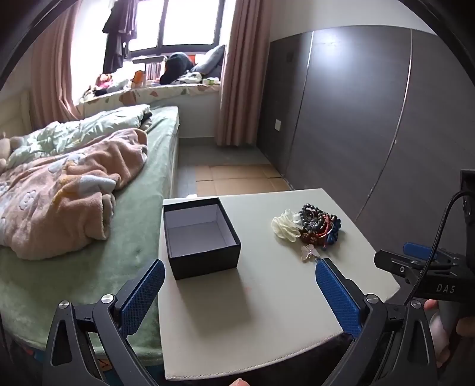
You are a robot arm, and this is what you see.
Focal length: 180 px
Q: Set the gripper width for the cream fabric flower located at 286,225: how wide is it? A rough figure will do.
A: 2 in
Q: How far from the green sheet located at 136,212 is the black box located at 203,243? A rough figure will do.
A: 7 in
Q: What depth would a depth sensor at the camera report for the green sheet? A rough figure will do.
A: 14 in
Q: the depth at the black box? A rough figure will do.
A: 12 in
